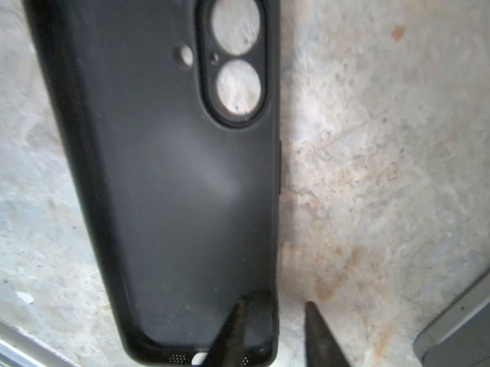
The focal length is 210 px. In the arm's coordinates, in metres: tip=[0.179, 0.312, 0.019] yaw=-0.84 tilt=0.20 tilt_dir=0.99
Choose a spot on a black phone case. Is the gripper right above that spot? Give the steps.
Black phone case: at (164, 177)
Spot straight below the gripper: (267, 310)
Offset right in the image: about -0.041 m
Offset up in the image: about 0.059 m
Image right, in the arm's axes = (cos(yaw), sin(yaw)) = (cos(-0.84), sin(-0.84)) = (0.667, -0.745)
Image up, in the arm's axes = (-sin(yaw), cos(yaw)) = (0.745, 0.667)
Move = offset right * image right + offset up * image up = -0.041 * (0.667, -0.745) + 0.059 * (0.745, 0.667) = (0.017, 0.070) m
Target = tip + move = (0.179, 0.312) + (0.017, 0.070) = (0.196, 0.382) m
Length of the move = sqrt(0.017^2 + 0.070^2) = 0.072 m
Lined up (within 0.02 m)? 0.072 >= 0.02, so no
